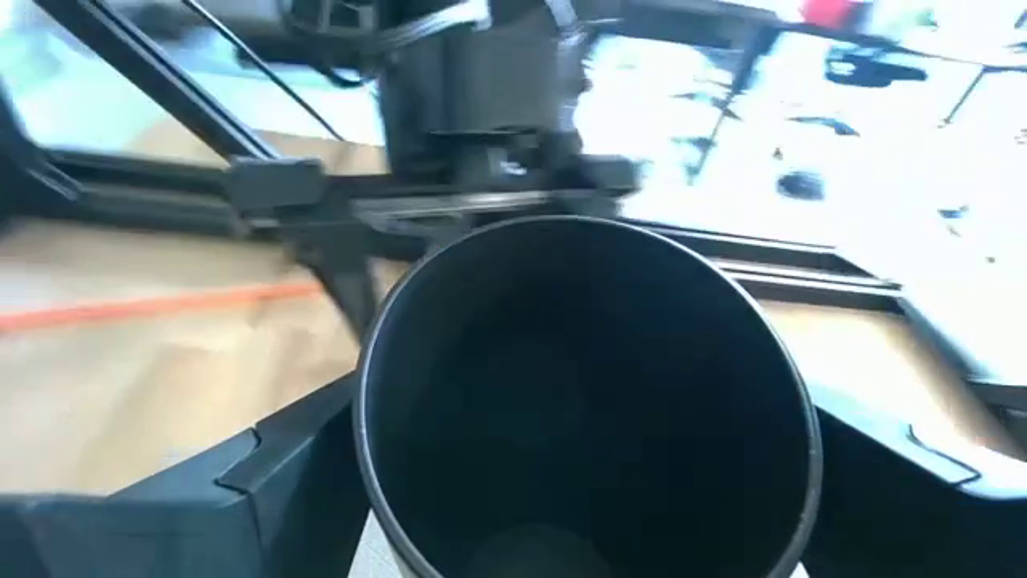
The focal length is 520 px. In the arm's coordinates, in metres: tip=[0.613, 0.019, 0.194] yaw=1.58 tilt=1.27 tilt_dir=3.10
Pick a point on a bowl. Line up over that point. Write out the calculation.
Bowl: at (586, 400)
Where the gripper would land: (530, 518)
Offset right in the image ≈ 0.008 m
Offset up in the image ≈ 0.011 m
Image right, in the arm's axes = (cos(yaw), sin(yaw)) = (cos(1.58), sin(1.58)) = (-0.009, 1.000)
Image up, in the arm's axes = (-sin(yaw), cos(yaw)) = (-1.000, -0.009)
Move = offset right * image right + offset up * image up = 0.008 * (-0.009, 1.000) + 0.011 * (-1.000, -0.009) = (-0.011, 0.008) m
Target = tip + move = (0.613, 0.019) + (-0.011, 0.008) = (0.602, 0.027) m
Length of the move = sqrt((-0.011)^2 + 0.008^2) = 0.014 m
Lined up before the move (within 0.02 m)? 0.014 < 0.02, so yes
